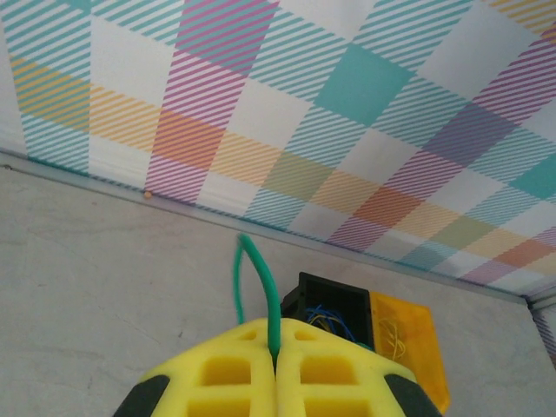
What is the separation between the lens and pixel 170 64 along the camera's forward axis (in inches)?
15.57

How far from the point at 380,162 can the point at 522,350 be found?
560 millimetres

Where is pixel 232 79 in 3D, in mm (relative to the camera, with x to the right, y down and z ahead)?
(-49, -156, 408)

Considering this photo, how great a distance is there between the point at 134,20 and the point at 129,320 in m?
0.355

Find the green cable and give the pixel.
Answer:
[268,276]

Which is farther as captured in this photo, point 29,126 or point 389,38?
point 29,126

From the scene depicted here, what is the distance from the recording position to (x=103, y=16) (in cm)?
35.5

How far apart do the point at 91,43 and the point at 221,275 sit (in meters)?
0.348

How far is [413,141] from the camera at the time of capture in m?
0.474

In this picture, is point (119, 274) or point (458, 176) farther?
point (458, 176)

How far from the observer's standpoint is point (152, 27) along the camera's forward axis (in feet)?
1.186

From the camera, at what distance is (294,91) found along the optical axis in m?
0.419

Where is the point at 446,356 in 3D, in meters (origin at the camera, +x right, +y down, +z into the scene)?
(0.320, 0.271, 0.622)

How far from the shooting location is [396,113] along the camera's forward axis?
43.9 cm

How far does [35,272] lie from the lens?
1.394ft

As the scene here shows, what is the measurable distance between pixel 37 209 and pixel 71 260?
0.090m

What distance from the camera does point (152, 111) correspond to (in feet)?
1.468

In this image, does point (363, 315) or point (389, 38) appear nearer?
point (389, 38)
